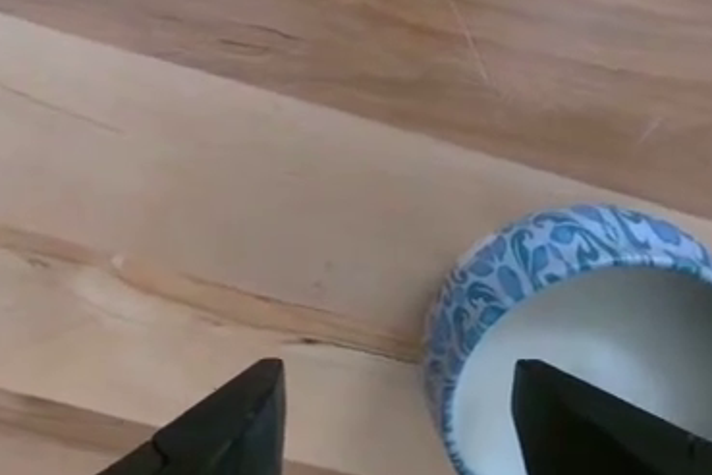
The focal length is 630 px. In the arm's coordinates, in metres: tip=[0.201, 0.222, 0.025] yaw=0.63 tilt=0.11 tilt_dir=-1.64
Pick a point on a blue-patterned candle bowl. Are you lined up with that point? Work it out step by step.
Blue-patterned candle bowl: pixel (591, 292)
Spot straight below the gripper: (412, 336)
Gap right in the image ≈ 0.030 m
Gap up in the image ≈ 0.014 m
Image right, in the arm's axes = (cos(yaw), sin(yaw)) = (cos(0.63), sin(0.63)) = (0.808, 0.589)
Image up, in the arm's axes = (-sin(yaw), cos(yaw)) = (-0.589, 0.808)
Move = gap right × image right + gap up × image up = 0.030 × (0.808, 0.589) + 0.014 × (-0.589, 0.808) = (0.016, 0.029) m
New position = tip + move = (0.201, 0.222) + (0.016, 0.029) = (0.217, 0.251) m
Distance to move = √(0.016² + 0.029²) = 0.033 m
Lined up (within 0.02 m)? 0.033 ≥ 0.02, so no
